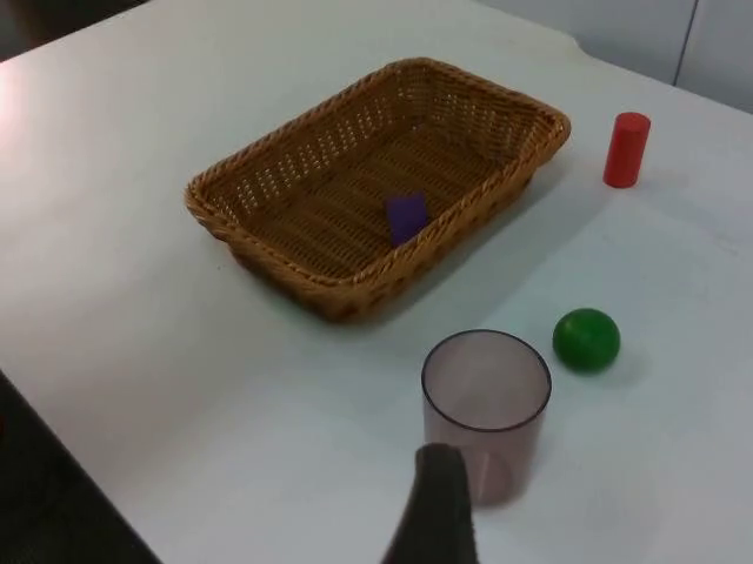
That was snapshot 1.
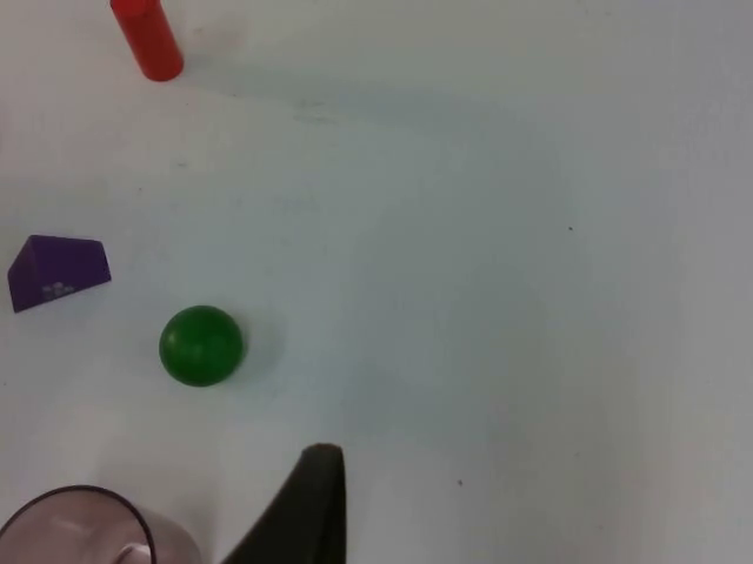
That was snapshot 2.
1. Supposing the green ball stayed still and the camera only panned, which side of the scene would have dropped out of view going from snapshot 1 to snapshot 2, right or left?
Left.
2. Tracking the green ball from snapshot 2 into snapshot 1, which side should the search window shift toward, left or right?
Right.
